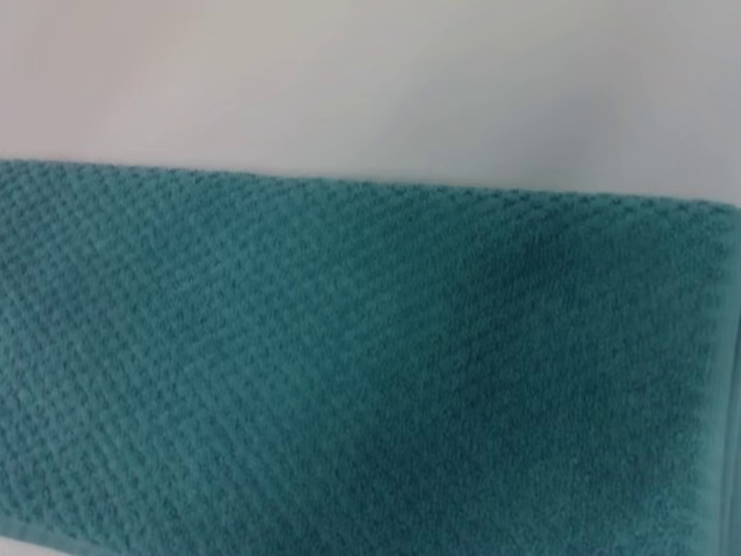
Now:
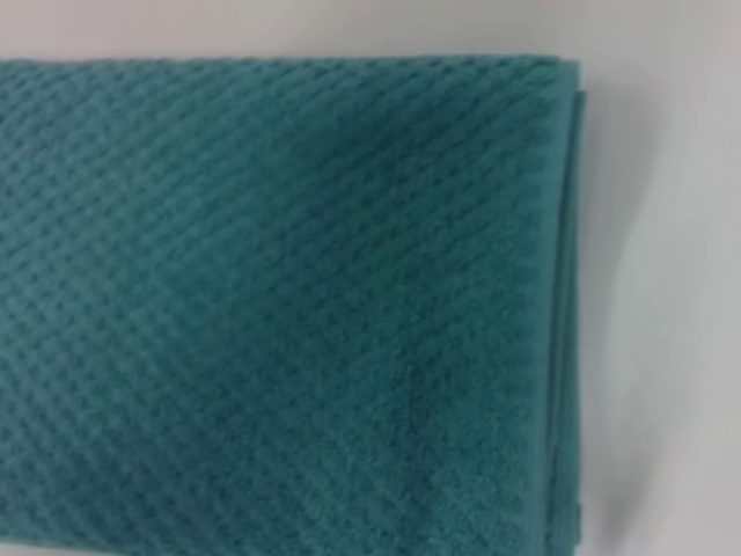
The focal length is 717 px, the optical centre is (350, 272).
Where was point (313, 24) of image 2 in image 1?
[509, 163]
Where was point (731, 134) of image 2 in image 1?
out of view
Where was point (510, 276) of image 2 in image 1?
[684, 402]
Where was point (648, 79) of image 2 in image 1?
out of view
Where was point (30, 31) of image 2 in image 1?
[268, 155]
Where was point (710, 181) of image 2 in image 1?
out of view
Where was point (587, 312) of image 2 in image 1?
out of view
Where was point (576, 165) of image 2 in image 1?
out of view
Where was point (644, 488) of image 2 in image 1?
out of view
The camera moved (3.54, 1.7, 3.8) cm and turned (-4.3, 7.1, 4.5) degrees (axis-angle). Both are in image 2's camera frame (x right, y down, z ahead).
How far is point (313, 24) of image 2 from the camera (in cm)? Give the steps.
Same point in image 1: (509, 163)
Lens distortion: small
Corrected for the turn = (509, 163) rotated by (4.3, -7.1, -4.5) degrees = (408, 101)
Parallax in x = 408 - 313 = 95 px
Pixels from centre = 408 - 350 = 58 px
Depth = (focal length × move right - pixels from centre × move ahead) / parallax = (717 × 3.54 - 58 × 3.8) / 95 = (2538.18 - 220.4) / 95 = 2317.78 / 95 = 24.4 cm
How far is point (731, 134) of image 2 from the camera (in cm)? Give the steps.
Same point in image 1: out of view, so can't triangulate
Estimated depth ≈ 24.0 cm
